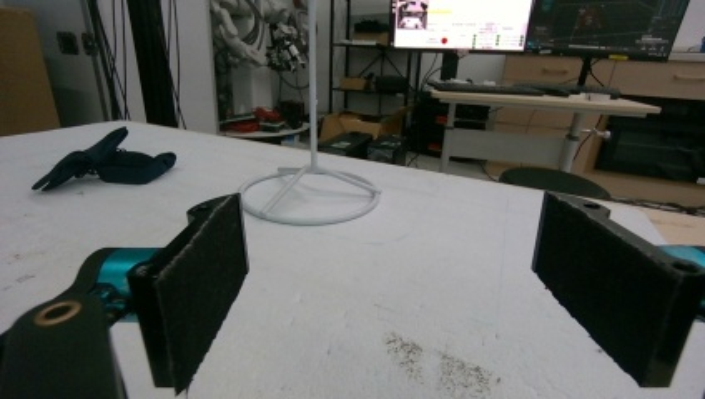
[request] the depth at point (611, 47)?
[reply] That's 1466mm.
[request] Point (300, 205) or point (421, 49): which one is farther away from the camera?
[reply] Probably point (421, 49).
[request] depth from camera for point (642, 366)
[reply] About 69mm.
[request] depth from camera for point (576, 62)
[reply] The depth is 2060mm.
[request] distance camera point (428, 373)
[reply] Close to 163mm.
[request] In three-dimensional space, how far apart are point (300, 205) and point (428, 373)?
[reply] Close to 204mm.
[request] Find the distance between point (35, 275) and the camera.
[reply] Close to 218mm.
